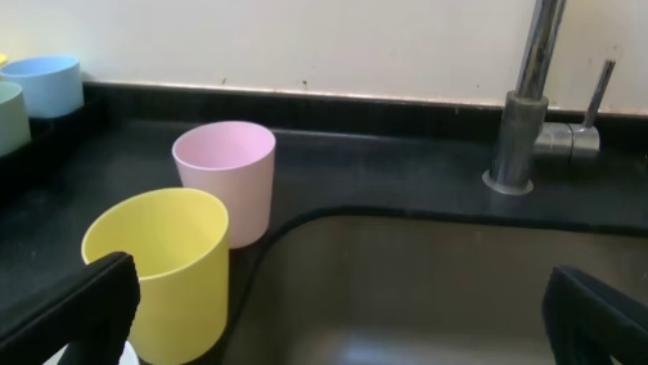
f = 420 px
Pushing the tap at (531, 135) to the yellow cup at (165, 225) moves it, in depth from the camera, closer
The pink cup at (225, 151) is out of line with the gripper, and to fix that it must be moved in the image to the right.
With the tap at (531, 135) as the reference, the pink cup at (225, 151) lies to the left in the picture.
Horizontal side of the fingertips where the yellow cup at (165, 225) appears: left
